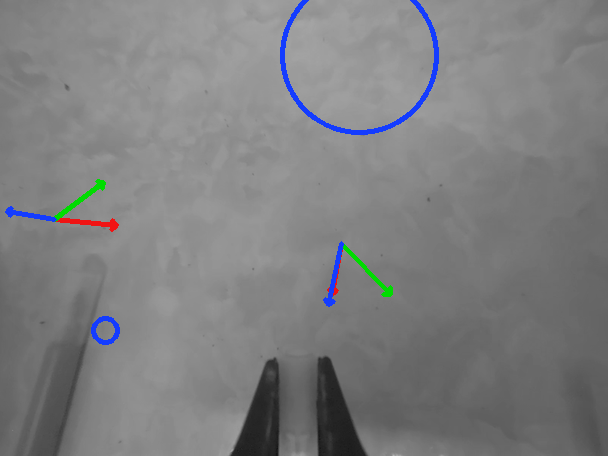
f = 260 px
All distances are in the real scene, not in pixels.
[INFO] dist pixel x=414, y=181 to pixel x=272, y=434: 11.7 centimetres
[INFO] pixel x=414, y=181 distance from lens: 13.1 centimetres
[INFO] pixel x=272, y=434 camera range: 6.3 centimetres
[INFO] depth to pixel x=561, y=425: 10.7 centimetres
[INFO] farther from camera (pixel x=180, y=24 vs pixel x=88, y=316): Pixel x=180, y=24
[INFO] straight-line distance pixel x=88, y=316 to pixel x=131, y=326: 2.6 centimetres
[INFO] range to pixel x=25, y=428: 12.0 centimetres
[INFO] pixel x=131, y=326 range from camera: 13.5 centimetres
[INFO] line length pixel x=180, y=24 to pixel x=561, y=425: 28.1 centimetres
